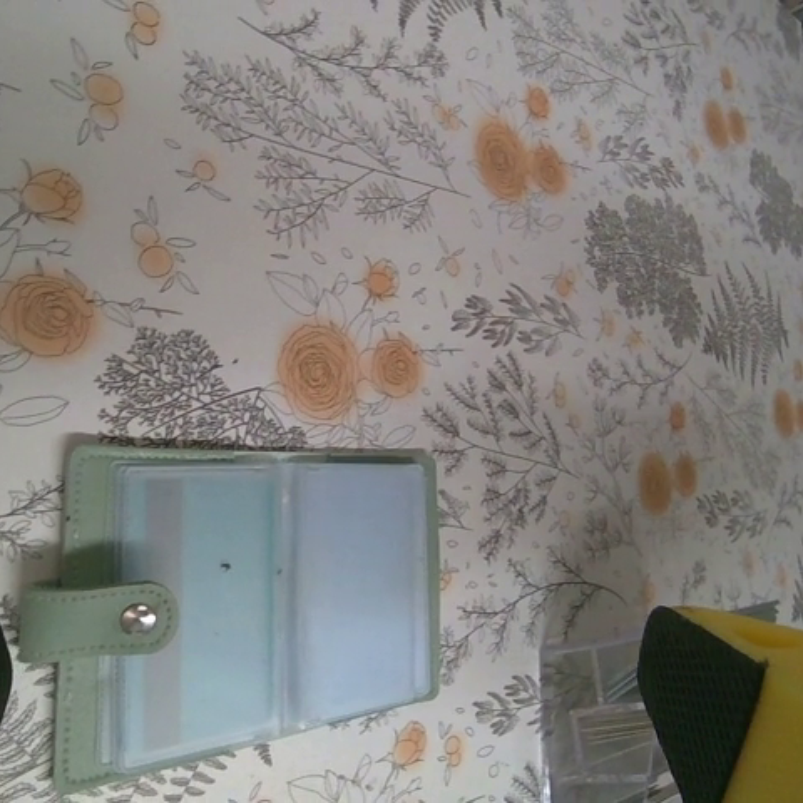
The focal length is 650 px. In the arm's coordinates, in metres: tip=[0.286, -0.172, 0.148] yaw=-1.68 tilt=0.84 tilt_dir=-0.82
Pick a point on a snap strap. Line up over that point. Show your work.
Snap strap: pixel (97, 621)
Spot straight below the gripper: (71, 569)
Gap right in the picture ≈ 0.004 m
Gap up in the picture ≈ -0.014 m
Picture right, in the arm's axes = (cos(yaw), sin(yaw)) = (cos(-1.68), sin(-1.68)) = (-0.109, -0.994)
Picture up, in the arm's axes = (-sin(yaw), cos(yaw)) = (0.994, -0.109)
Move = gap right * picture right + gap up * picture up = 0.004 * (-0.109, -0.994) + (-0.014) * (0.994, -0.109) = (-0.014, -0.002) m
Goal = tip + move = (0.286, -0.172) + (-0.014, -0.002) = (0.272, -0.174) m
Length of the move = sqrt((-0.014)^2 + (-0.002)^2) = 0.014 m
Already lined up (within 0.02 m)? 0.014 < 0.02, so yes
